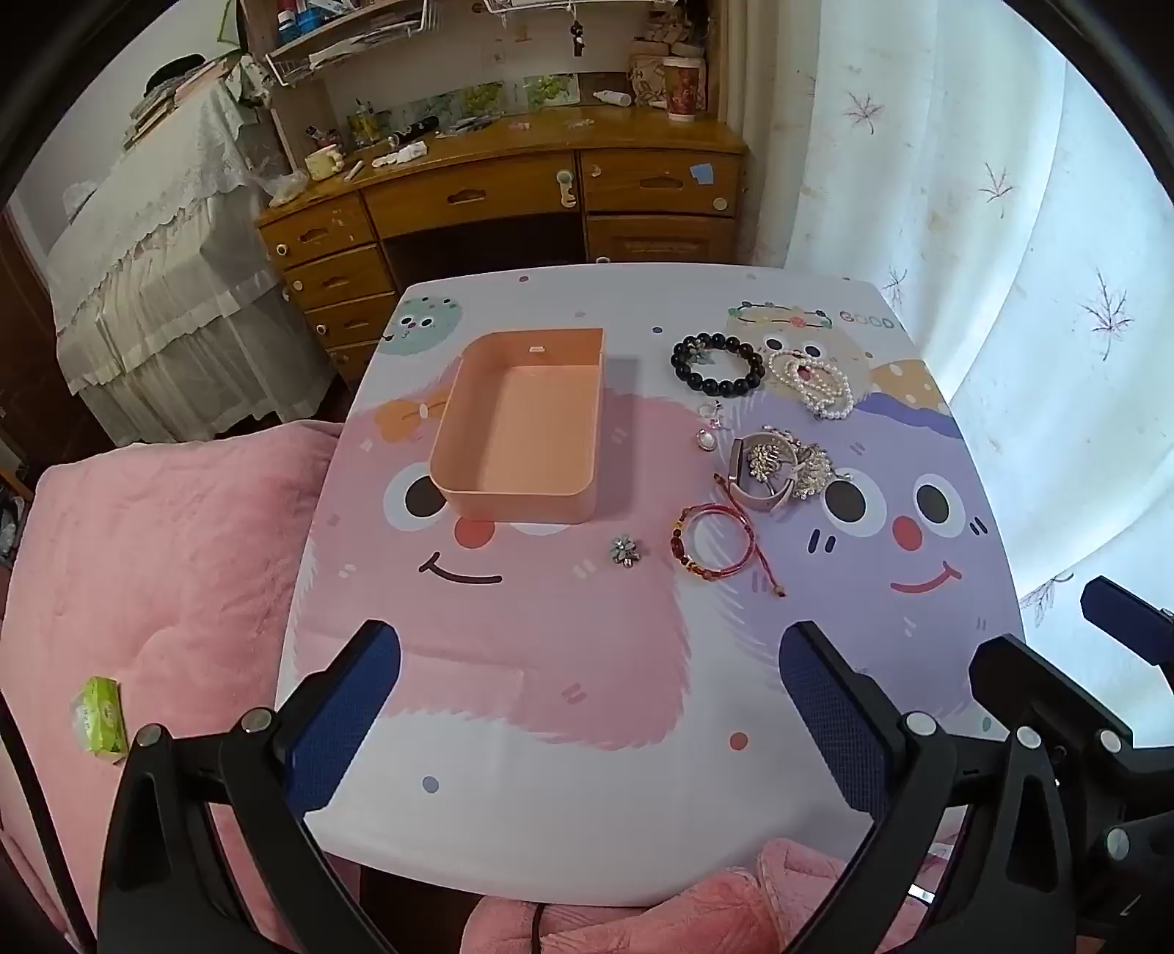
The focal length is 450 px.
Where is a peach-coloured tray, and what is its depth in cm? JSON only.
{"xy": [515, 452], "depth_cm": 39.1}
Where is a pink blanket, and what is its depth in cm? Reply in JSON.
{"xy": [210, 541], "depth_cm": 52.4}
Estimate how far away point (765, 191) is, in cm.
66.5
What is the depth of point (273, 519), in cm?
55.6
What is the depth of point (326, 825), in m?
0.238
